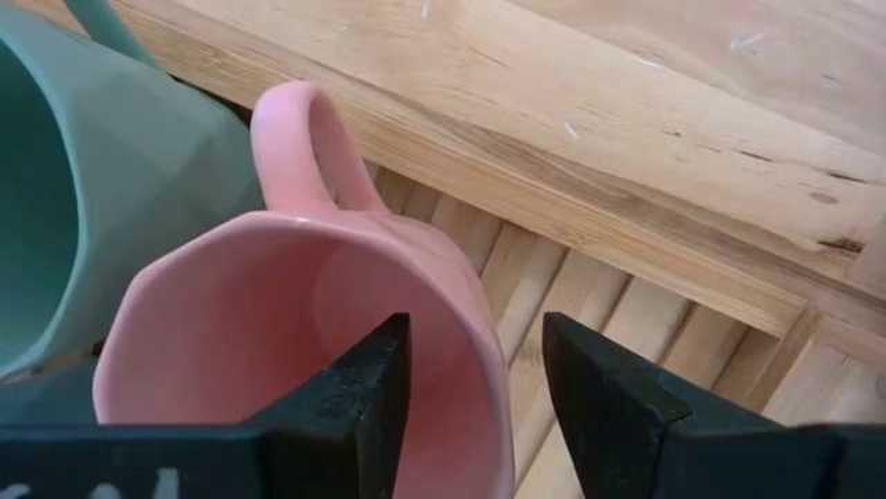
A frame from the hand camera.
Prompt: How far does the TCP still need to travel forward to reach the level of the handle at (93, 22)? (in cm) Reply in plain English.
Response: Depth-wise, along the approach, the handle at (93, 22) lies in front of the fingers by 4.7 centimetres.

Prompt: can u tell if the handle at (93, 22) is left or right of gripper
Reply in plain English.
Response: Relative to the gripper, the handle at (93, 22) is on the left.

Prompt: What three-part shift, in the hand's frame, reaches the green mug at (128, 171)? (in cm) Reply in plain English.
Response: In gripper coordinates, the offset from the fingertips to the green mug at (128, 171) is 7.5 centimetres to the left, 3.9 centimetres up and 0.3 centimetres back.

Prompt: wrist camera vertical offset from the gripper axis to the handle at (93, 22)
(in cm) Reply in plain English.
Response: In gripper coordinates, the vertical delta from the gripper's pointing axis to the handle at (93, 22) is 7.2 centimetres up.

